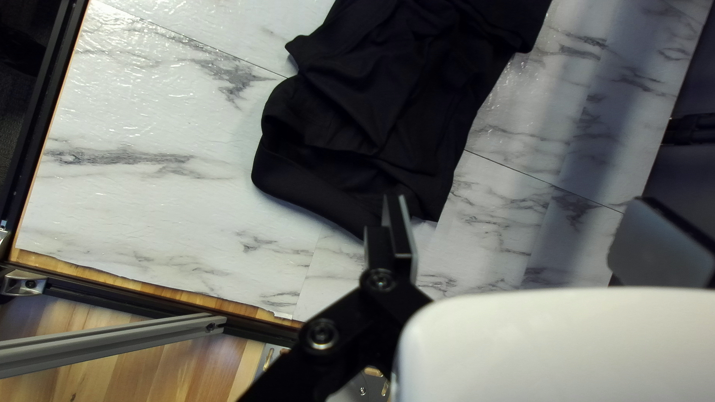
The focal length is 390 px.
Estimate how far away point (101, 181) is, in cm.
41.8
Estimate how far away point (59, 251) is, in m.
0.415
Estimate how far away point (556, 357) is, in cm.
6.5
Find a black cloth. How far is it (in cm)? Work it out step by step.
Pixel: (403, 59)
Endpoints: (291, 41), (470, 126)
Apparent size = sqrt((470 - 291)^2 + (126 - 41)^2) = 198 px
Real size ≈ 24.3 cm
Distance from the camera = focal length * real size / apparent size = 390 * 24.3 / 198 = 47.9 cm
